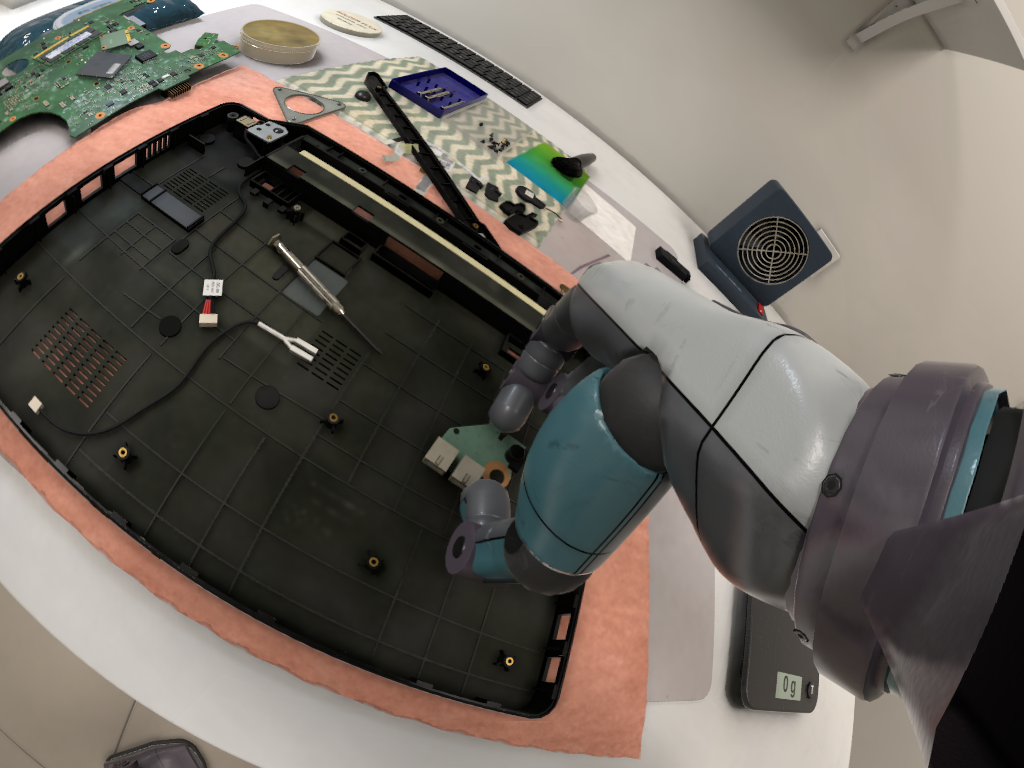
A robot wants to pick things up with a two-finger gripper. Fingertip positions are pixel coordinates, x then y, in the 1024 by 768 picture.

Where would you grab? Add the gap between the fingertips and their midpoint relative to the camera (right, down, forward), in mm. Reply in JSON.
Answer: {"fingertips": [[291, 290], [321, 274]], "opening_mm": 21, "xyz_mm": [-110, -55, 209]}

